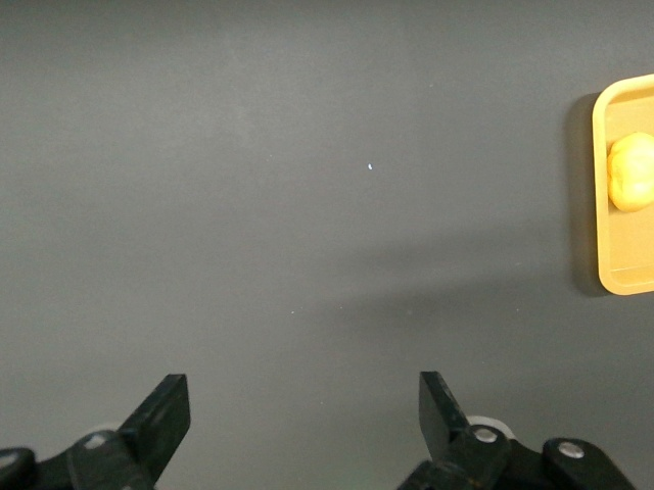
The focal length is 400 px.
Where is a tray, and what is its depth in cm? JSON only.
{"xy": [603, 204], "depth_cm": 47.9}
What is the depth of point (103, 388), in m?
0.566
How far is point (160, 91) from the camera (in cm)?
48.5
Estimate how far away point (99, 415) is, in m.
0.574
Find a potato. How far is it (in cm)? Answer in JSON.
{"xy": [633, 172], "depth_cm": 45.5}
